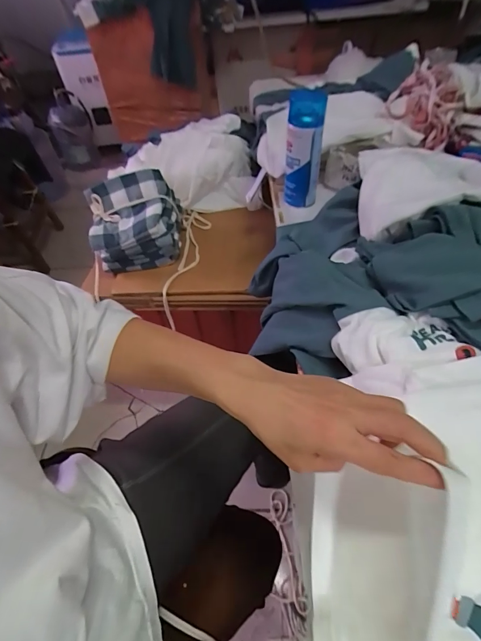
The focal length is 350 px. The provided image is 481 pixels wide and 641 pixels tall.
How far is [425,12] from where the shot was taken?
1.806 metres

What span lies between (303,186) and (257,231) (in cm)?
27.6

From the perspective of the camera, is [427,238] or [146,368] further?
[427,238]

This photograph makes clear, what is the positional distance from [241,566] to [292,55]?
2.278 m

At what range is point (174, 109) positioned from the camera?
1753 millimetres

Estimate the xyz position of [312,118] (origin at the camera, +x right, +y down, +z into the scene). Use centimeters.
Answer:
(12.5, -35.0, 61.4)

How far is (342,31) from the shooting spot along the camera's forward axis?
1788mm

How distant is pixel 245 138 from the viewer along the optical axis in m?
1.086

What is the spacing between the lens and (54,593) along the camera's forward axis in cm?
24.5

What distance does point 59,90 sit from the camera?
2.014 m

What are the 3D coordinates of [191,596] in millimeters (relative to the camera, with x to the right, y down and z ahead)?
(-60, 340, 436)

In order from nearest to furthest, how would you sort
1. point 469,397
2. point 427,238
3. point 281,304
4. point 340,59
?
point 469,397 < point 427,238 < point 281,304 < point 340,59

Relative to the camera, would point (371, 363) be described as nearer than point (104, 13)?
Yes

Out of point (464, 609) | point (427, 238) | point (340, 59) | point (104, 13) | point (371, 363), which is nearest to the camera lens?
point (464, 609)

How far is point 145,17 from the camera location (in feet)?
4.093

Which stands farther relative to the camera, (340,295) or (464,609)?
(340,295)

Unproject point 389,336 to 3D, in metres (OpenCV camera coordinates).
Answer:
(0.164, 0.017, 0.390)

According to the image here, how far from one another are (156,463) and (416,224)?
0.461 metres

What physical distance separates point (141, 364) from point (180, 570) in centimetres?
29.5

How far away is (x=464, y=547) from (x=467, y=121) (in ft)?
2.465

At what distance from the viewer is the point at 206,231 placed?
3.285 ft

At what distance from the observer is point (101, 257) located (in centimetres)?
84.4

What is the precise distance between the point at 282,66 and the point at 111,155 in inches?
47.33
